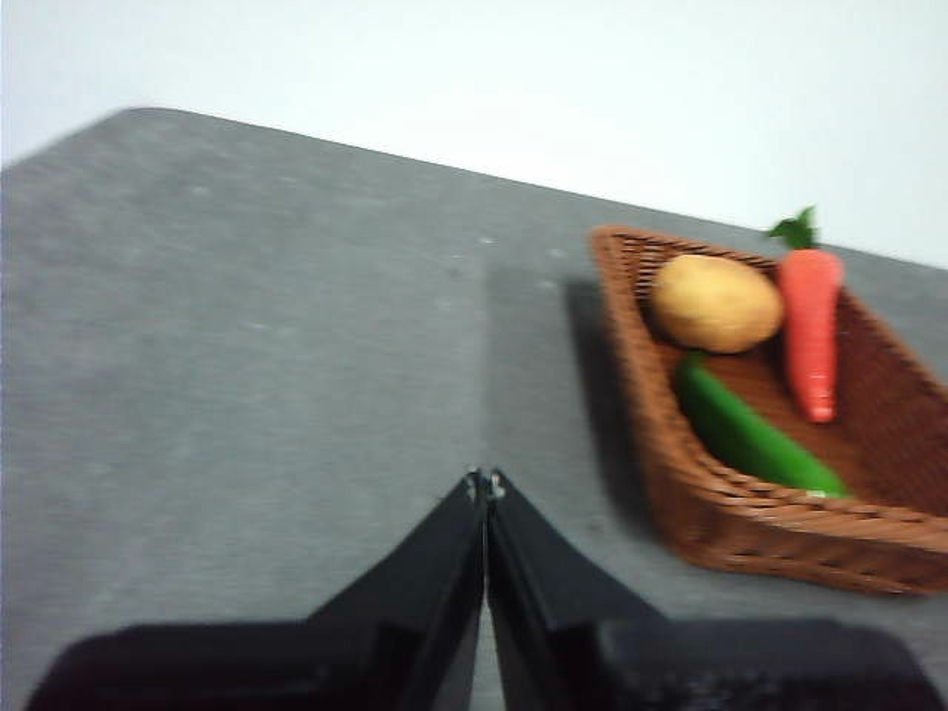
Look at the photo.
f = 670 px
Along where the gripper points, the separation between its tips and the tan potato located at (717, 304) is 11 inches.
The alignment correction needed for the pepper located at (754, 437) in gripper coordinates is 5 inches right and 3 inches down.
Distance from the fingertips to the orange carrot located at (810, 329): 15 inches.
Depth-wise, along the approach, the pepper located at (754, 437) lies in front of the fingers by 7 inches.
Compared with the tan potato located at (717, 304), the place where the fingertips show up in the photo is lower.
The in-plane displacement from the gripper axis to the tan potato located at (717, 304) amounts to 6 inches right and 2 inches down.
